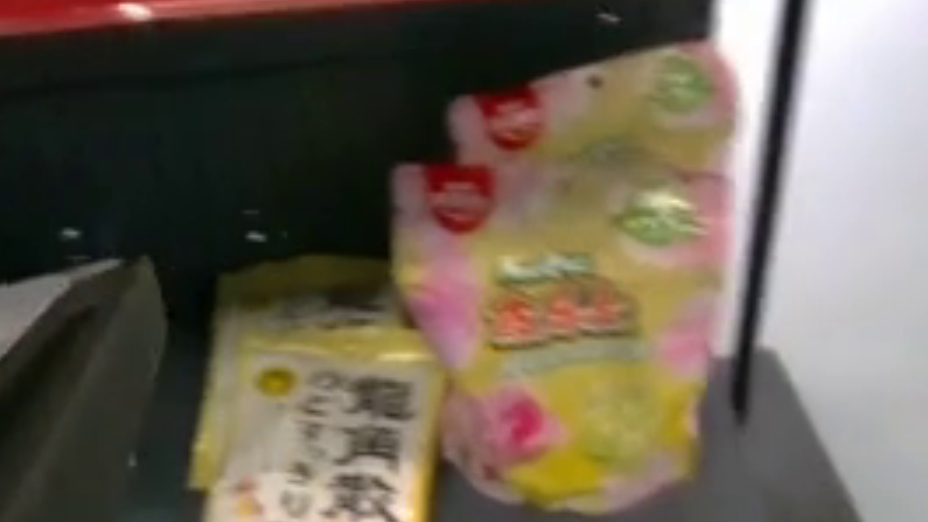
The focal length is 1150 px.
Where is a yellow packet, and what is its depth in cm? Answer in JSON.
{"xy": [320, 499], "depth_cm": 65.0}
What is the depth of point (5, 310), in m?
0.714
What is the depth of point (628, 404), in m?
0.622
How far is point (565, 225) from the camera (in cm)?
58.0
